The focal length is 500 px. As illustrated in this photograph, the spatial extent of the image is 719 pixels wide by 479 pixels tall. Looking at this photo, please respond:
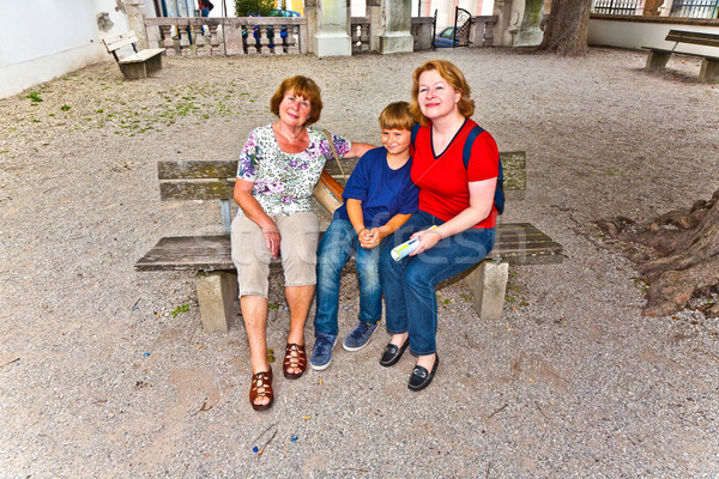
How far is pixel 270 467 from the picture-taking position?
2299mm

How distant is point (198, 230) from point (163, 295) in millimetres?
1132

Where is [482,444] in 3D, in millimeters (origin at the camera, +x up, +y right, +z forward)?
(-982, 587, 2396)

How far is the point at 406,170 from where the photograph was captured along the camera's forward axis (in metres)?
2.88

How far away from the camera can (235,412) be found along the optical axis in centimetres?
260

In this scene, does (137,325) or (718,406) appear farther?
(137,325)

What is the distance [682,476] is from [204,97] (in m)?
9.57

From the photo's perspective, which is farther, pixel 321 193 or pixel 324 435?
pixel 321 193

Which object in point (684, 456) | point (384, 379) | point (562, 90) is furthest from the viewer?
point (562, 90)

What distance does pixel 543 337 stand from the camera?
125 inches

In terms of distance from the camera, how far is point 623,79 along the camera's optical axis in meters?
11.2

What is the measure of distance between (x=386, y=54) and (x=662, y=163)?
10771mm

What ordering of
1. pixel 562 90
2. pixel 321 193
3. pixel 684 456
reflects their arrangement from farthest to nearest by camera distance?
pixel 562 90 > pixel 321 193 > pixel 684 456

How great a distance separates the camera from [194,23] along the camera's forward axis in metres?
14.6

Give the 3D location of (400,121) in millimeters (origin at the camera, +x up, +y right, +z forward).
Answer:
(650, 228, 2762)

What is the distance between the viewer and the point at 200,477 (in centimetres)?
226

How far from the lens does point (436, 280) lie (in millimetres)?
2744

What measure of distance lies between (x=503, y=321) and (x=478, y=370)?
56 cm

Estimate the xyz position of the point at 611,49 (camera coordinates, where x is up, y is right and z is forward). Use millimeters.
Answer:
(6092, 8090, 16078)

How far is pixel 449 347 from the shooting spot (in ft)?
10.2

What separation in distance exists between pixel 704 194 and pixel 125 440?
18.3 feet

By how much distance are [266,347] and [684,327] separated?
8.61 ft

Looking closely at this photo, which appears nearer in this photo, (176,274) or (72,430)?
(72,430)
